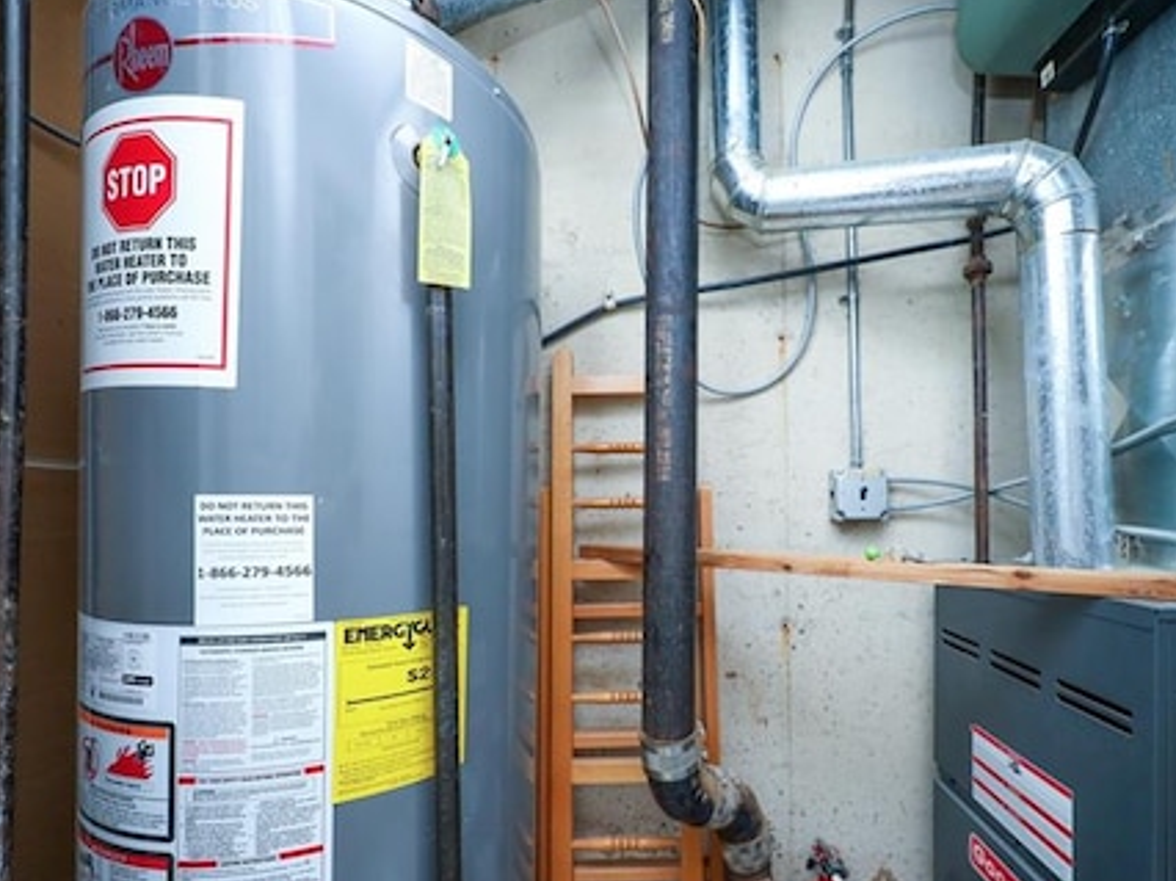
[request] Give me the longest visible dimension of the stop warning label at pixel [161, 244]. Measure in centimetres. Roughly is fine. Digits only.
[reply] 30
[request] Ignore everything else; how wide is the stop warning label at pixel [161, 244], in centimetres? Roughly is fine. Digits only.
[reply] 16
[request] How far is the white warning label on water heater at pixel [205, 807] located from the wooden ladder at pixel [611, 727], in centimetres? Roughly is fine. Digits only.
[reply] 93
[request] Which would the camera see as farther away: the wooden ladder or the stop warning label at pixel [161, 244]?
[reply] wooden ladder
[request] Along the viewing direction, how far away is the white warning label on water heater at pixel [205, 807], in centimetres? Roughly is fine. Digits only.
[reply] 74
